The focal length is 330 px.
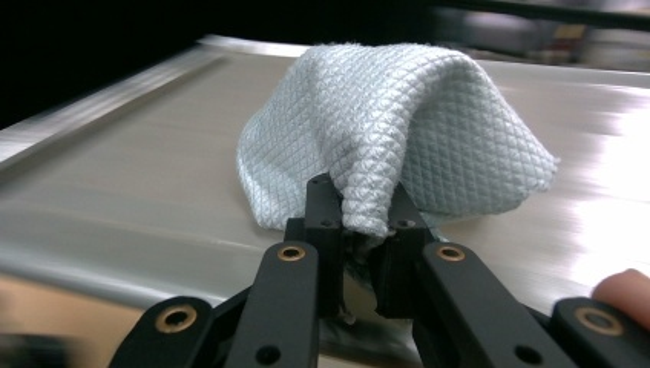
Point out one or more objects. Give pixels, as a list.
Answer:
- panel [138, 190]
- cloth [399, 121]

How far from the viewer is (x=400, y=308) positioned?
0.270ft

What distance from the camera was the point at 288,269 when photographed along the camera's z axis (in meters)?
0.066

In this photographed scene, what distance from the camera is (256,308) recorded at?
2.19 inches

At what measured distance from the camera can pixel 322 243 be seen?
0.078 metres

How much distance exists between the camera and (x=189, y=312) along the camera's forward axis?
0.057 meters

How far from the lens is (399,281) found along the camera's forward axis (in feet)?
0.264
